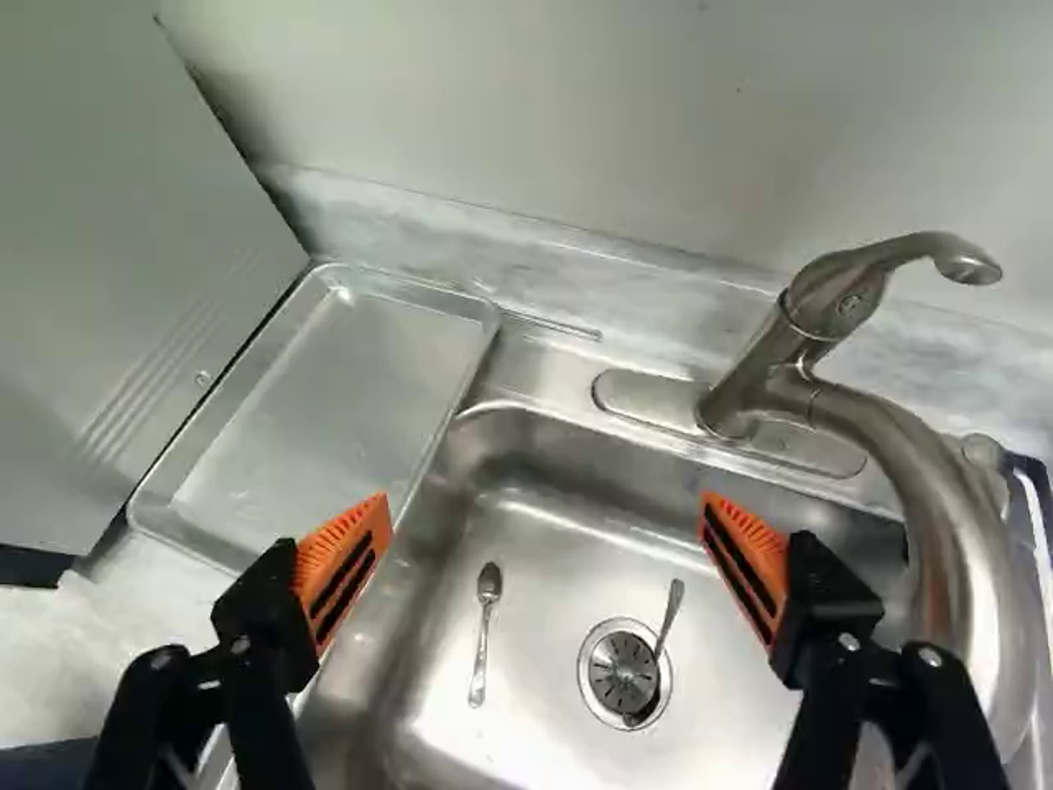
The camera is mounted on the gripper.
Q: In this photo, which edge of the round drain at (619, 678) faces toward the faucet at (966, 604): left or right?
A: right
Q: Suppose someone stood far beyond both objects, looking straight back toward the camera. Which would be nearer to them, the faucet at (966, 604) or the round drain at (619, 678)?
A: the round drain
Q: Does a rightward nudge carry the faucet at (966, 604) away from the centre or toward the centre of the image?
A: away from the centre
